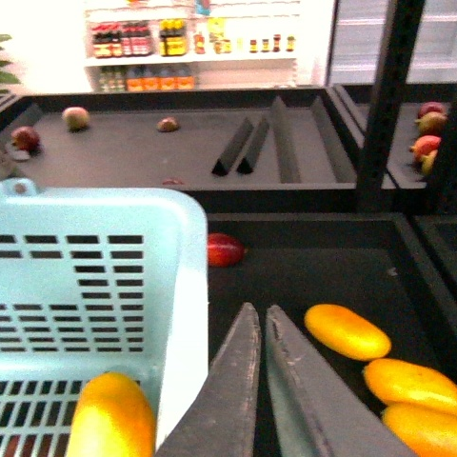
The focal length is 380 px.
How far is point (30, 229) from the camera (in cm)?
27.4
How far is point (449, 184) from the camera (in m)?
0.710
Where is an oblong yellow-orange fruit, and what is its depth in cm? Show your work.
Pixel: (334, 324)
Opposite edges: (309, 309), (383, 356)
Apparent span = √((383 − 309)² + (356 − 309)²) = 88 px
Real span ≈ 12.0 cm
Depth = focal length × real span / apparent span = 380 × 12.0 / 88 = 51.8 cm
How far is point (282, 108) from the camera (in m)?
1.267
